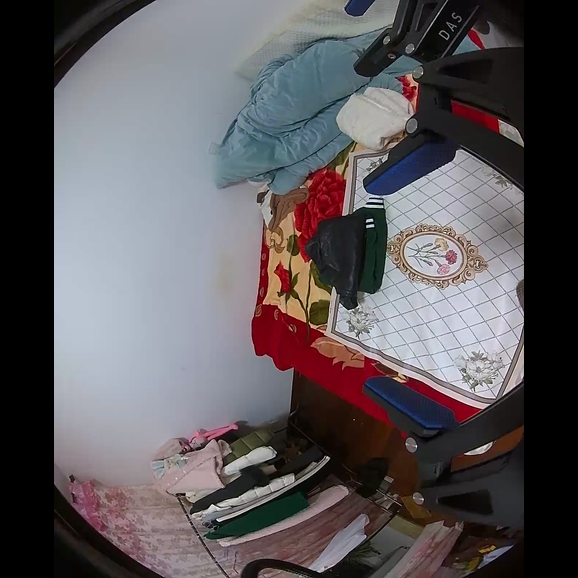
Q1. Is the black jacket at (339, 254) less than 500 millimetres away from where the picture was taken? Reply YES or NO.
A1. NO

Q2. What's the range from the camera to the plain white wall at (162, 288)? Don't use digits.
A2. one thousand forty-nine millimetres

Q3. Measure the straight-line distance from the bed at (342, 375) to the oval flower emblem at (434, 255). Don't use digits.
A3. six hundred five millimetres

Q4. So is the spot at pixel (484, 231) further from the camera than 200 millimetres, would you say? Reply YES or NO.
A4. YES

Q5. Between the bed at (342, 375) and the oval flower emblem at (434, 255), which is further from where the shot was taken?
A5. the bed

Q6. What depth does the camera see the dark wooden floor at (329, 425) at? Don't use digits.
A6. one thousand five hundred fifty millimetres

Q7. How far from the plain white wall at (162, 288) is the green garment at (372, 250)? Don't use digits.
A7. one thousand sixty-three millimetres

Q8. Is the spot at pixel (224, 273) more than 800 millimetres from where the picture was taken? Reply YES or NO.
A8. YES

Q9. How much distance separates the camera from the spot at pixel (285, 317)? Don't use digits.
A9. one thousand two hundred twenty-three millimetres

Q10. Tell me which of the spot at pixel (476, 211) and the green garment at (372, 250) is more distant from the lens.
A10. the green garment at (372, 250)

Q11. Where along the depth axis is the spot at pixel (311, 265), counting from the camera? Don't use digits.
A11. one thousand fifty-six millimetres

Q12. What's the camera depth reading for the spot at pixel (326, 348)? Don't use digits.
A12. nine hundred seventy-three millimetres

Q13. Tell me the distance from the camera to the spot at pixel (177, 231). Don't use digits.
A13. one thousand forty-one millimetres

